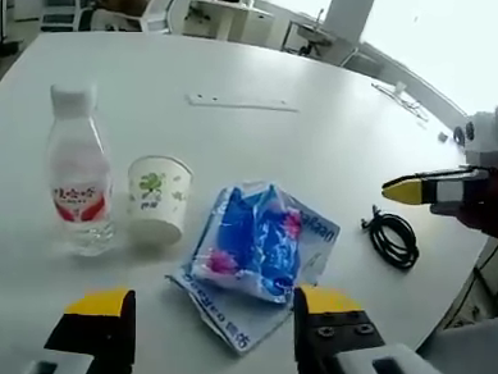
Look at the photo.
[request] How wide is the white paper cup at x=158, y=178 where the fingers would close on it, in centimeters?
[reply] 5.7 centimeters, roughly.
[request] Estimate the actual length of the white paper cup at x=158, y=178. Answer in centimeters.
[reply] Looks like 9.3 centimeters.
